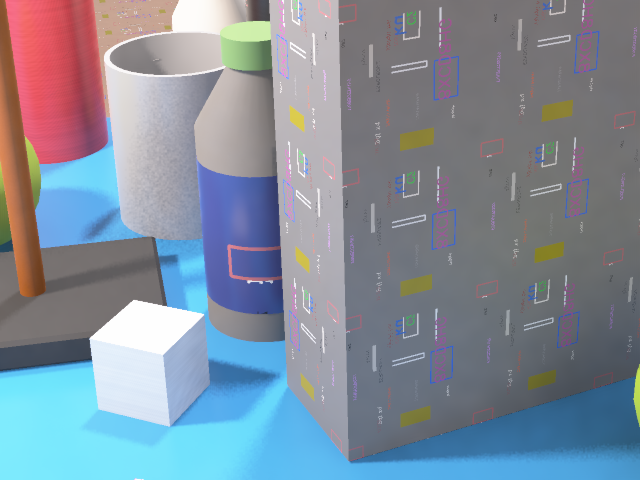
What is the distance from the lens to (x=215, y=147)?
56.0 centimetres

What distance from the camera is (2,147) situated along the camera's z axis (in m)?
0.578

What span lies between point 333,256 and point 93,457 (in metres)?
0.133

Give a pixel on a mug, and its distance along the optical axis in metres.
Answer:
[160,127], 0.667 metres

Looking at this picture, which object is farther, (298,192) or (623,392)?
(623,392)

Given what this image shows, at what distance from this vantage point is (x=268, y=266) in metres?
0.579

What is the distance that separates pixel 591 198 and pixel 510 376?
8.1 cm

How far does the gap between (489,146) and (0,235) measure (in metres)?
0.300

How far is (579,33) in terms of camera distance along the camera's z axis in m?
0.474

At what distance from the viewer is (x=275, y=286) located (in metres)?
0.584

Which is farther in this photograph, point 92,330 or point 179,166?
point 179,166

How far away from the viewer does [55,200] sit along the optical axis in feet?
2.452

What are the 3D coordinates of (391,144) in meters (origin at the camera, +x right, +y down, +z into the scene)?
(0.026, -0.034, 0.459)

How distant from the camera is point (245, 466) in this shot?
511 mm

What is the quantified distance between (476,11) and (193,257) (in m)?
0.271

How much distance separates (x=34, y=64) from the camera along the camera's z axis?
0.768m

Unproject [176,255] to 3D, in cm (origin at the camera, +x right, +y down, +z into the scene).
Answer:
(-7.6, 0.8, 68.0)

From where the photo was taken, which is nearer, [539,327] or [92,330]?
[539,327]
